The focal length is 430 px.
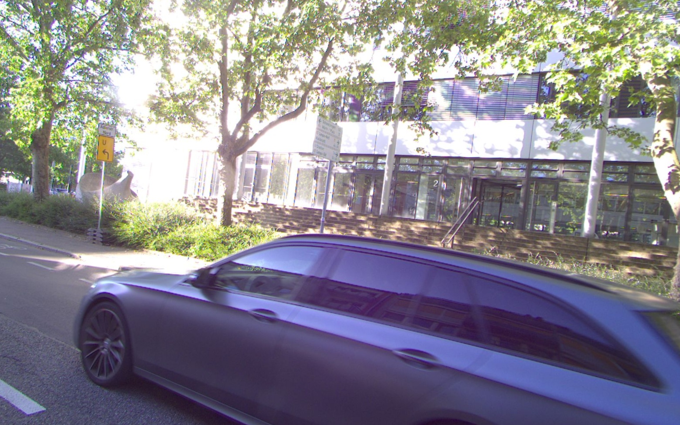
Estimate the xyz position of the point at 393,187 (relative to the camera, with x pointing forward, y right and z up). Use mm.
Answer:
(22827, 2769, 1266)

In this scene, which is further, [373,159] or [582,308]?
[373,159]

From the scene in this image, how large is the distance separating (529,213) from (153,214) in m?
15.7

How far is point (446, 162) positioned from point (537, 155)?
4.00 m

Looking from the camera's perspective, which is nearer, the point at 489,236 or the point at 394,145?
the point at 489,236

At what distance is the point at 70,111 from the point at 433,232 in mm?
18279

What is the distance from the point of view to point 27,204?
15930mm

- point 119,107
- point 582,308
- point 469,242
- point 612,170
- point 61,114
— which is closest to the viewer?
point 582,308

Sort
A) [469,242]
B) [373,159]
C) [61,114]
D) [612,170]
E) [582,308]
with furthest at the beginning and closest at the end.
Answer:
1. [373,159]
2. [612,170]
3. [61,114]
4. [469,242]
5. [582,308]

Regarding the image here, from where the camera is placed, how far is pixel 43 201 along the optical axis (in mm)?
16564

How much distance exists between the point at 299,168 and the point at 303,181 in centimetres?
98

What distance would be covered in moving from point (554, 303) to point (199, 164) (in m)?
31.3

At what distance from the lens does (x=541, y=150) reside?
19.5 metres

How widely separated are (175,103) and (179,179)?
808 inches

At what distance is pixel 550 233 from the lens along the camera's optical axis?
17.9m

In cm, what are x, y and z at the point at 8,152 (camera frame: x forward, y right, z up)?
(4224, -3363, 586)

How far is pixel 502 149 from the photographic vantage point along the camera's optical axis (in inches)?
796

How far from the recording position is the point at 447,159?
21.6m

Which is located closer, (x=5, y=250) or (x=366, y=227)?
(x=5, y=250)

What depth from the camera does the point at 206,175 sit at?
2955cm

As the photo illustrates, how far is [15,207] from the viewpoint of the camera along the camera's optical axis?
1599 centimetres

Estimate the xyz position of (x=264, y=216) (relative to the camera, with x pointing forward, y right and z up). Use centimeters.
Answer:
(1966, -345, -19)

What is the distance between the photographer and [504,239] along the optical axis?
1540 cm
